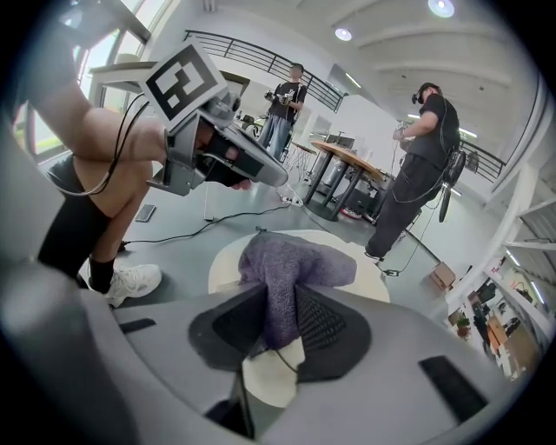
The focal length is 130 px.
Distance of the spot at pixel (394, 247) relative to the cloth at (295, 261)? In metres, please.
They're about 2.56 metres apart.
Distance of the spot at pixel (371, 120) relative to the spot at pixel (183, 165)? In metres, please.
They're about 4.97 metres apart.
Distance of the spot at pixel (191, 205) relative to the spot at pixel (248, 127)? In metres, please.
They're about 3.42 metres apart.
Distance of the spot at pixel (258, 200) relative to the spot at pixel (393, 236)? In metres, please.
They're about 1.23 metres apart.
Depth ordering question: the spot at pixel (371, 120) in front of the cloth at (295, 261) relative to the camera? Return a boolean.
false
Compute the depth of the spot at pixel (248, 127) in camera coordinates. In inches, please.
Looks like 125 inches.
